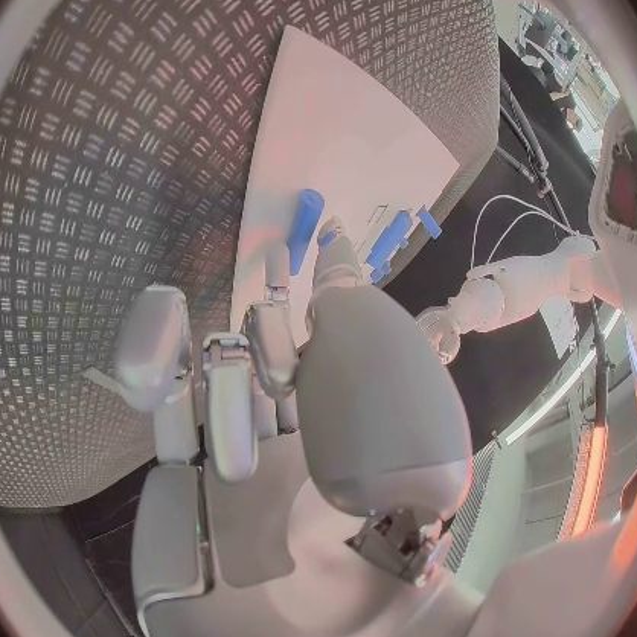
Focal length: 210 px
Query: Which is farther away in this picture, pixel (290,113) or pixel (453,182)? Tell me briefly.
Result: Looks like pixel (453,182).
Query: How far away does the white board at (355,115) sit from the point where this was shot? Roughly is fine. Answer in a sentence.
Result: Its depth is about 89 mm.
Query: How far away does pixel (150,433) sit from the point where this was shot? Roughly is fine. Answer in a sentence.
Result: I'd estimate 213 mm.
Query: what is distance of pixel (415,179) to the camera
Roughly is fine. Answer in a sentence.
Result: The camera is 198 mm from pixel (415,179).
